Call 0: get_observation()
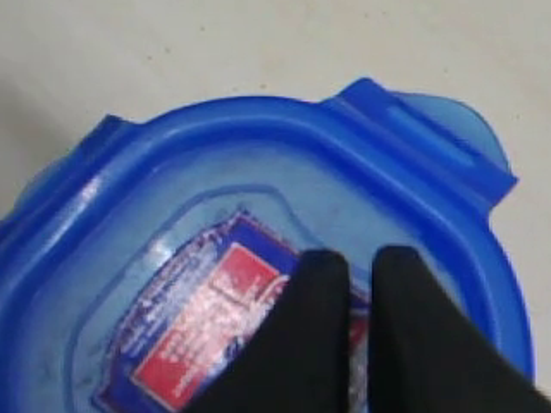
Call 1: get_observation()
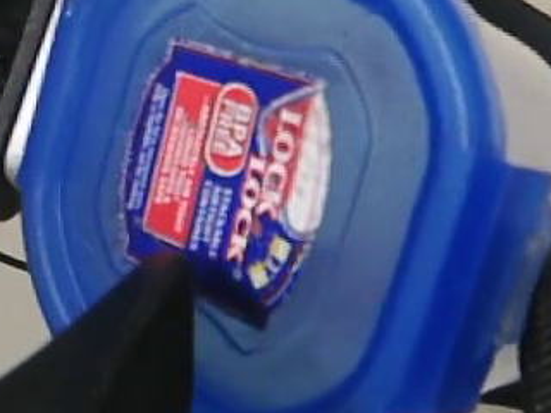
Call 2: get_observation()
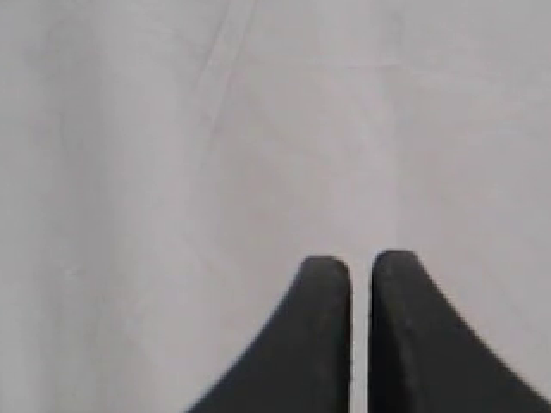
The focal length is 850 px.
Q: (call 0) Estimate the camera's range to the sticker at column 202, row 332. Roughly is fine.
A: Roughly 130 mm.
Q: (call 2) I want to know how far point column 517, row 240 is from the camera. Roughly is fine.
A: Around 660 mm.
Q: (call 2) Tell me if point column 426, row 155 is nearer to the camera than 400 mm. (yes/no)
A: no
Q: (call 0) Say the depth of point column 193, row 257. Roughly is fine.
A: 134 mm.
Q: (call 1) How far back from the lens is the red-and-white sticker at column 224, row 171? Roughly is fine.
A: The red-and-white sticker at column 224, row 171 sits about 113 mm away.
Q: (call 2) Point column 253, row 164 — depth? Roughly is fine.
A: The depth is 715 mm.
